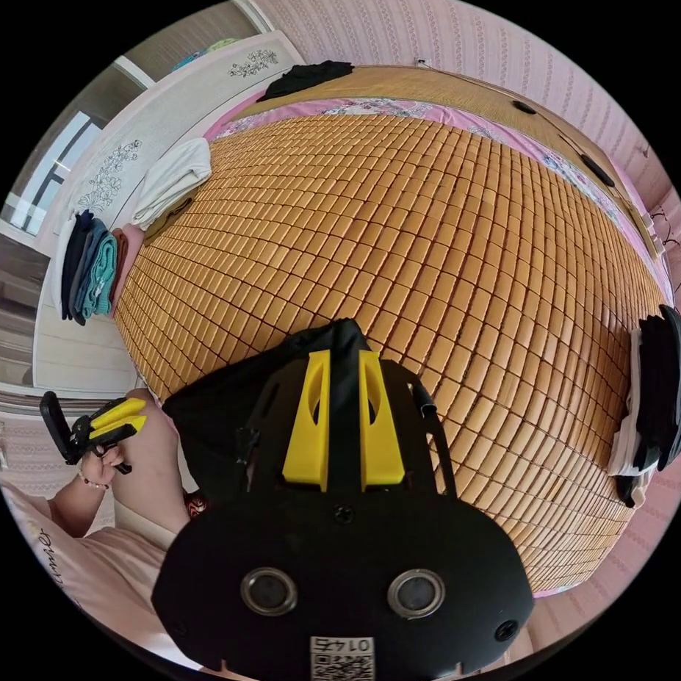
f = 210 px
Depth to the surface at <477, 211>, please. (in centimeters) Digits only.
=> 26.1
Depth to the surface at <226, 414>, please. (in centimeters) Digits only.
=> 29.0
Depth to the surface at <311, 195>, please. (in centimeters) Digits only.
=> 34.9
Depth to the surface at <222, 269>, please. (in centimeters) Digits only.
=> 35.9
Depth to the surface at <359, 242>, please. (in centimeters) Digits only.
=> 30.3
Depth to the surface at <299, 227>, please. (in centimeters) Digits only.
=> 34.0
